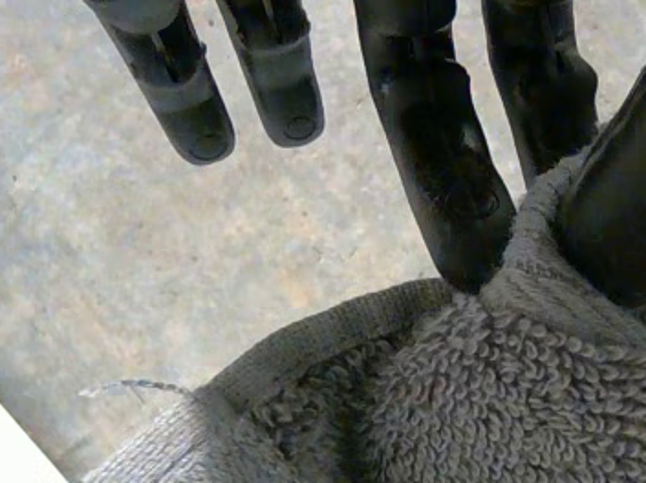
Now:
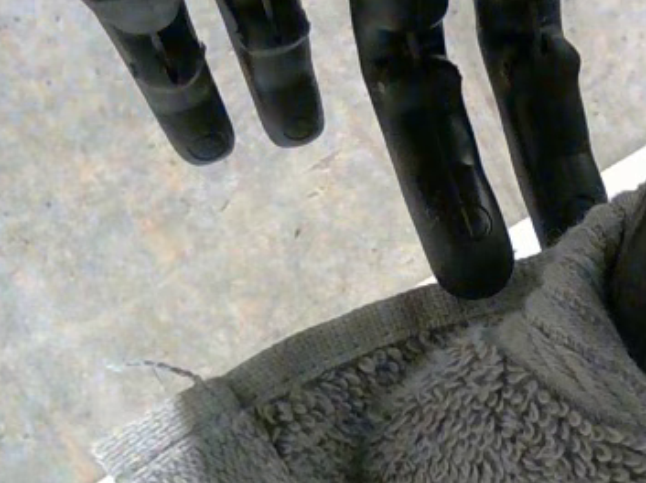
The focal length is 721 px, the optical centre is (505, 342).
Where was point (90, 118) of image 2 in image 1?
[231, 176]
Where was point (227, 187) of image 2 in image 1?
[354, 235]
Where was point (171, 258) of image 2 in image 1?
[303, 304]
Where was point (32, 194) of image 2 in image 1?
[180, 250]
